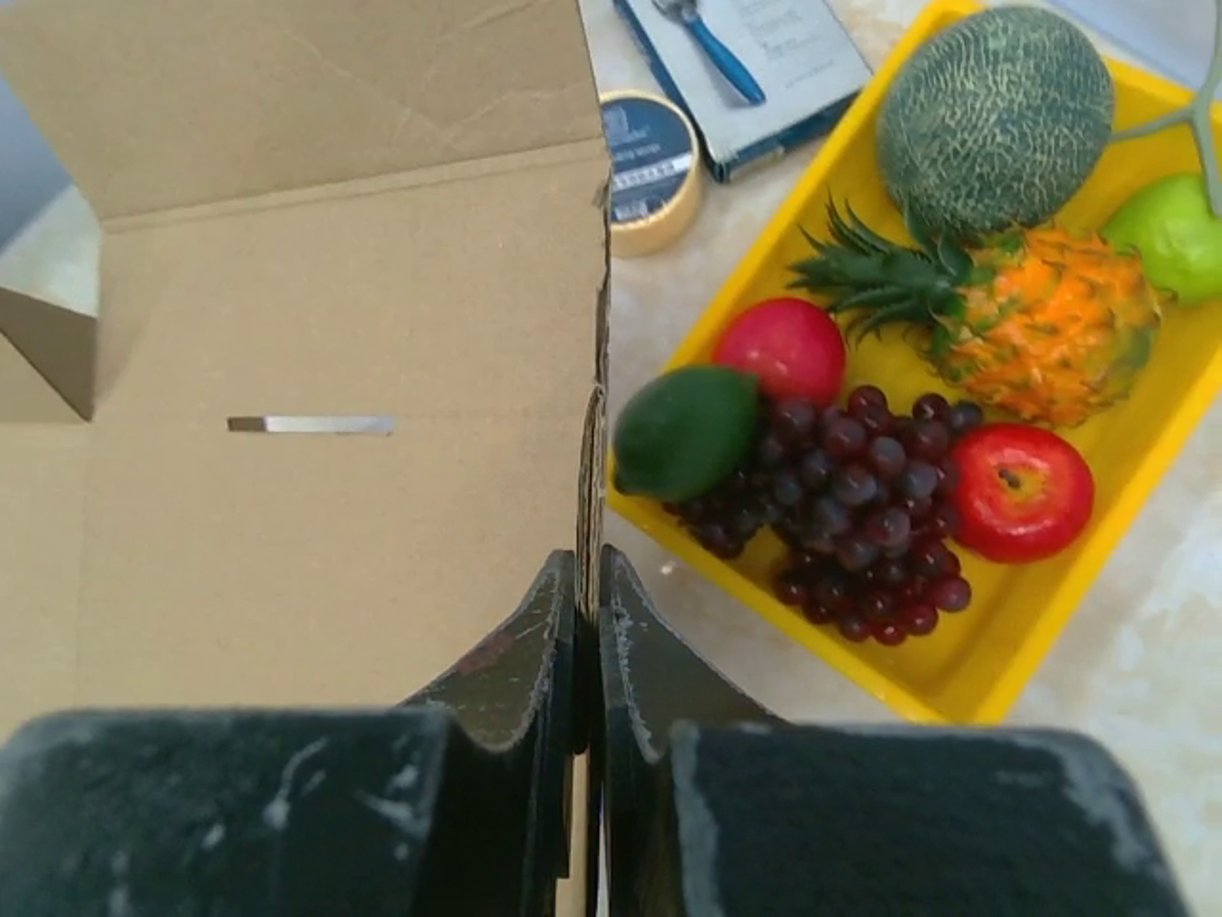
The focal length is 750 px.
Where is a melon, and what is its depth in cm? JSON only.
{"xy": [995, 115], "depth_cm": 36.9}
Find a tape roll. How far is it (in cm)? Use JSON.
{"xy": [652, 134], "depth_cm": 49.4}
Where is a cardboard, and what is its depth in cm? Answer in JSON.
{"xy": [346, 195], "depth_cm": 21.0}
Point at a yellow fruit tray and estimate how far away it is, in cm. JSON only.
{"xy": [961, 673], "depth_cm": 40.4}
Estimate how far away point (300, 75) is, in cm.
18.9
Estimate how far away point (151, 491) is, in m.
0.230
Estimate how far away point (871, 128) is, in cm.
44.8
